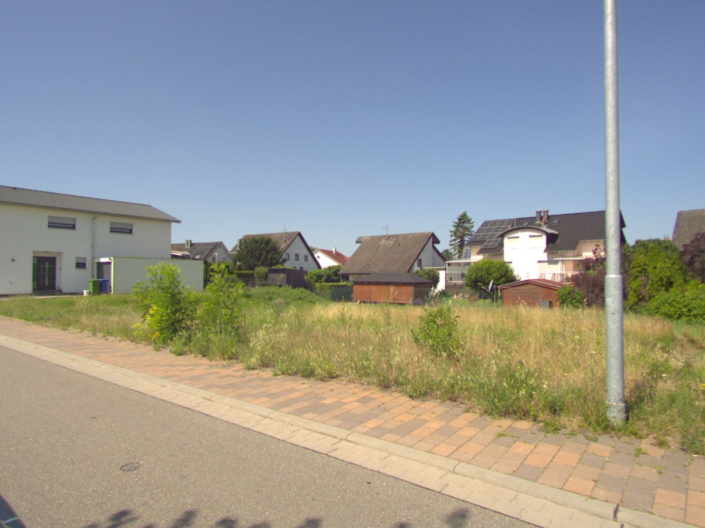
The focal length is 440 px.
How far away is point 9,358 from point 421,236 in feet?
199

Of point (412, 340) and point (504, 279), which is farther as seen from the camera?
point (504, 279)

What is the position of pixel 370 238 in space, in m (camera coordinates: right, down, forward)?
(2.79, -3.99, 71.98)

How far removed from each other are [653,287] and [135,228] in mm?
34906

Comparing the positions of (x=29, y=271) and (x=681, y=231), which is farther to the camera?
(x=681, y=231)

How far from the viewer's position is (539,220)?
56.2 m

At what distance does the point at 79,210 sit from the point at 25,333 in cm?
2152

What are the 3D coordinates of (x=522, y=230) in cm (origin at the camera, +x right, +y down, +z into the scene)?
(1943, -373, 5194)

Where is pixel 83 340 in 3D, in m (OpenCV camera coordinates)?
(-6.04, 1.67, 9.53)

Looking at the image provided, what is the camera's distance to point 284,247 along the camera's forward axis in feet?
258

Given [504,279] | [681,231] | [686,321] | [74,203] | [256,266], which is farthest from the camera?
[256,266]

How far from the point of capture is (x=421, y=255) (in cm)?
6325

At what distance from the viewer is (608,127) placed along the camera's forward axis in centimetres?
403

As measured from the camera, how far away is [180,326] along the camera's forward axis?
8.76 m

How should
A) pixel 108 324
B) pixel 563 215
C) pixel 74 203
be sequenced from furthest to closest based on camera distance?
pixel 563 215
pixel 74 203
pixel 108 324

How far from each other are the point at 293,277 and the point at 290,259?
123 feet

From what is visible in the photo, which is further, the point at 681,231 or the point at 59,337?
the point at 681,231

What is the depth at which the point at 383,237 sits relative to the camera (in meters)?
70.3

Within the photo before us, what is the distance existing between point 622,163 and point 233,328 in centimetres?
616

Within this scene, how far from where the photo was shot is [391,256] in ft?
213

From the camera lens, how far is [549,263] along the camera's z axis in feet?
164

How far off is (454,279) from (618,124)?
51.0m

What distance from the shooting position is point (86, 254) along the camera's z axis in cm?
2964
